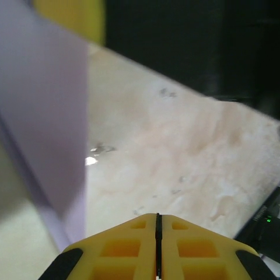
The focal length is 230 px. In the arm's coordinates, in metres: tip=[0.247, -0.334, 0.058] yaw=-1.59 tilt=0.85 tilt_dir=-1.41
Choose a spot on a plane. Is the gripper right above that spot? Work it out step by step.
Plane: pixel (39, 104)
Going straight down, the gripper lands at: (96, 187)
Gap right in the image ~ -0.023 m
Gap up in the image ~ 0.048 m
Image right, in the arm's axes = (cos(yaw), sin(yaw)) = (cos(-1.59), sin(-1.59)) = (-0.019, -1.000)
Image up, in the arm's axes = (-sin(yaw), cos(yaw)) = (1.000, -0.019)
Move = gap right * image right + gap up * image up = -0.023 * (-0.019, -1.000) + 0.048 * (1.000, -0.019) = (0.048, 0.022) m
New position = tip + move = (0.247, -0.334) + (0.048, 0.022) = (0.295, -0.312) m
Length of the move = sqrt(0.048**2 + 0.022**2) = 0.053 m
Lined up (within 0.02 m)? 0.053 >= 0.02, so no
